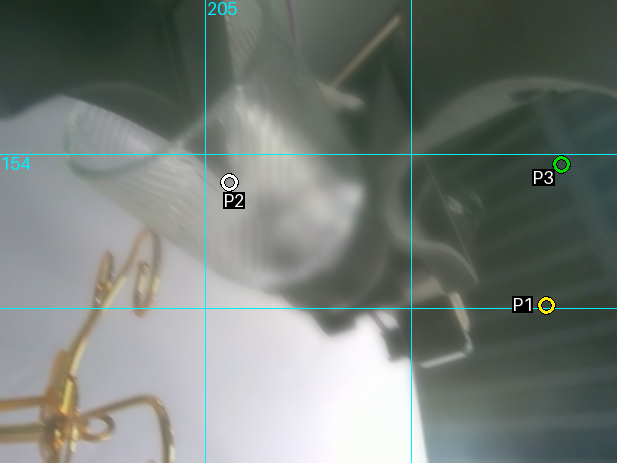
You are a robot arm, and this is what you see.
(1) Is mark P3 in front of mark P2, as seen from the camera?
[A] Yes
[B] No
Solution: B
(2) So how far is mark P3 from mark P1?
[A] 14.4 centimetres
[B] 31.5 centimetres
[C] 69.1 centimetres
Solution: C
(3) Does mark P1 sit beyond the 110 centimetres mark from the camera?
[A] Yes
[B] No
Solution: A
